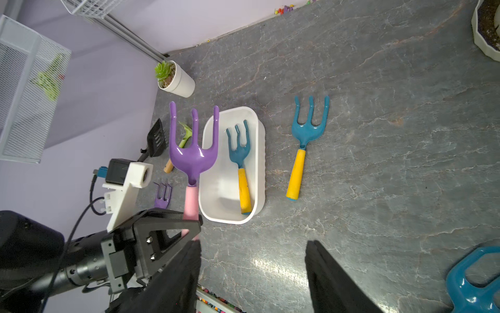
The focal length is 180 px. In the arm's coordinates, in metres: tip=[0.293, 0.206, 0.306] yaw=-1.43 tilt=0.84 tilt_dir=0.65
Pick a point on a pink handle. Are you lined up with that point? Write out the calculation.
Pink handle: at (191, 190)
Spot straight below the gripper: (323, 214)
Error right in the image ≈ -0.149 m
Error up in the image ≈ 0.036 m
Image right, in the arm's axes = (cos(yaw), sin(yaw)) = (cos(-1.43), sin(-1.43)) = (0.140, -0.990)
Image up, in the arm's axes = (-sin(yaw), cos(yaw)) = (0.990, 0.140)
Move = error right × image right + error up × image up = -0.149 × (0.140, -0.990) + 0.036 × (0.990, 0.140) = (0.015, 0.153) m
New position = tip + move = (0.293, 0.206) + (0.015, 0.153) = (0.308, 0.359) m
Length of the move = √(0.015² + 0.153²) = 0.154 m
Lined up (within 0.02 m)? 0.154 ≥ 0.02, so no
